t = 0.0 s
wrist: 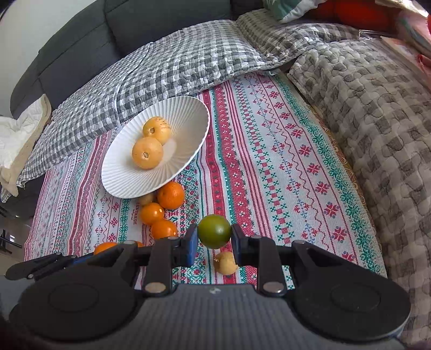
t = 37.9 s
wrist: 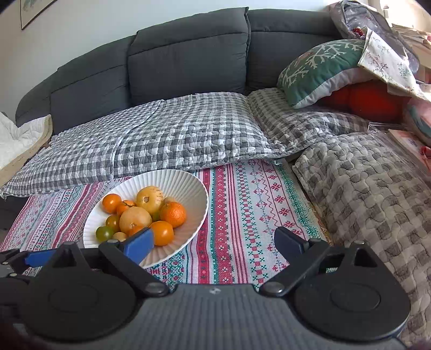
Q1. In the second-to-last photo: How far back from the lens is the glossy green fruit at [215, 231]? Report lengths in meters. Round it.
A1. 0.13 m

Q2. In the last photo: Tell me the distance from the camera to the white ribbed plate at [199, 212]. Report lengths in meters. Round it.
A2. 0.27 m

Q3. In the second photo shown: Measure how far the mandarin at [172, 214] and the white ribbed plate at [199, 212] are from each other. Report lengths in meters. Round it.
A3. 0.04 m

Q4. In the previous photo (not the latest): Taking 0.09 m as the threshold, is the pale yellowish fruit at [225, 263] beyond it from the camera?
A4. Yep

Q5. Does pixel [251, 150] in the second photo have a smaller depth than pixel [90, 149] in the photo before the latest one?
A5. Yep

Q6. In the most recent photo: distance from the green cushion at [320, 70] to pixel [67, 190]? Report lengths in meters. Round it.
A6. 0.71 m

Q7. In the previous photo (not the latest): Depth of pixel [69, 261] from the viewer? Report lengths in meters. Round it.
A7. 0.17 m

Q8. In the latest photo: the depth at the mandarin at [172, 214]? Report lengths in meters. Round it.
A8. 0.27 m

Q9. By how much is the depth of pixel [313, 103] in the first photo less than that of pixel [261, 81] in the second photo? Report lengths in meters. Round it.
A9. 0.48 m

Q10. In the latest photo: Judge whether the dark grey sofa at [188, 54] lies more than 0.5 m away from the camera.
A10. Yep

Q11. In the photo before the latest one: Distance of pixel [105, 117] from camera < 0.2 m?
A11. Nope

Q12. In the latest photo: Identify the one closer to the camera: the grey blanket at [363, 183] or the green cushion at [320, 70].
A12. The grey blanket

